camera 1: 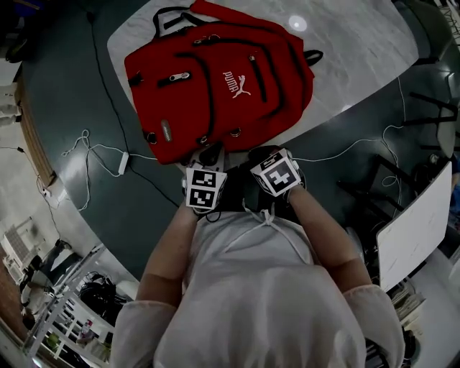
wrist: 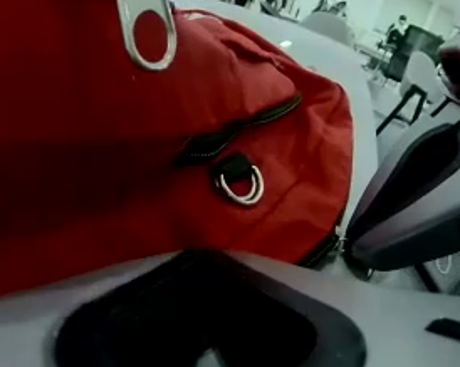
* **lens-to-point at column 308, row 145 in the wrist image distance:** 190 mm.
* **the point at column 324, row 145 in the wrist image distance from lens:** 192 mm.
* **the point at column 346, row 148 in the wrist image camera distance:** 199 mm.
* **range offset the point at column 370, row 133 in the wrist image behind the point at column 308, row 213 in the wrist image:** 141 mm.
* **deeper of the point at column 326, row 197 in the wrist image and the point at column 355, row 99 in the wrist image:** The point at column 355, row 99 in the wrist image.
